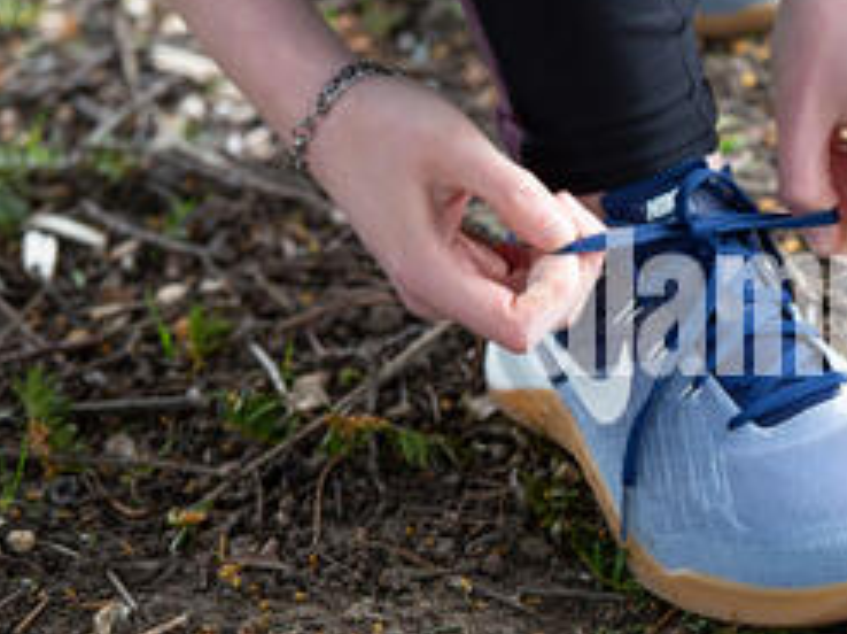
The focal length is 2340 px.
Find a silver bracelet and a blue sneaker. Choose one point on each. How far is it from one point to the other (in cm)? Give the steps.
Silver bracelet: pixel (328, 105), depth: about 84.0 cm
Blue sneaker: pixel (738, 439), depth: about 89.1 cm
Offset in the image plane: about 19.1 cm
Depth offset = 89.1 - 84.0 = 5.1 cm
Total distance = sqrt(offset in the image plane^2 + depth offset^2) = sqrt(19.1^2 + 5.1^2) = 19.8 cm
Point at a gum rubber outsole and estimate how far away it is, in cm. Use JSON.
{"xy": [741, 594], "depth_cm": 87.7}
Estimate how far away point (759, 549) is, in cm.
87.1
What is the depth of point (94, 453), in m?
1.017
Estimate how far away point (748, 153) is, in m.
1.148
